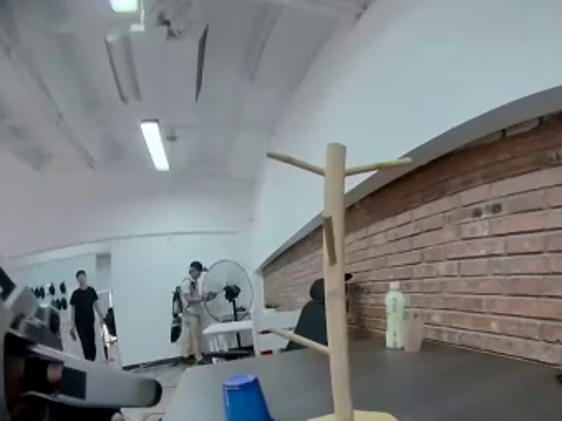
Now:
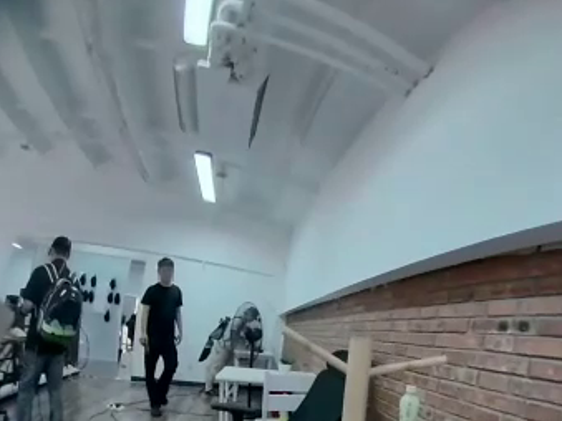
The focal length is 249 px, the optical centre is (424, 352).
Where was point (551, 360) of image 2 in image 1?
[526, 234]
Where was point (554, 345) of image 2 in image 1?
[527, 220]
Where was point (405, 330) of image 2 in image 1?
[383, 242]
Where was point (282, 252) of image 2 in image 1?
[246, 206]
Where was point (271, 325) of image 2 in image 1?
[248, 280]
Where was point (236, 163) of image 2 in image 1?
[185, 123]
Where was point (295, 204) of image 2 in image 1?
[252, 152]
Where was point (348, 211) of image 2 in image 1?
[310, 141]
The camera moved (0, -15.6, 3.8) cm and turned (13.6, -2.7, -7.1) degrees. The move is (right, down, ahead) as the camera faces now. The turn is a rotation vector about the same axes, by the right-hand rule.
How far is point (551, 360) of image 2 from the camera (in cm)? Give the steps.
In image 1: (526, 234)
Lens distortion: too large to triangulate
Estimated depth ≈ 63.1 cm
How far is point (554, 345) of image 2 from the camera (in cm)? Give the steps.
In image 1: (527, 220)
Lens distortion: too large to triangulate
Estimated depth ≈ 62.7 cm
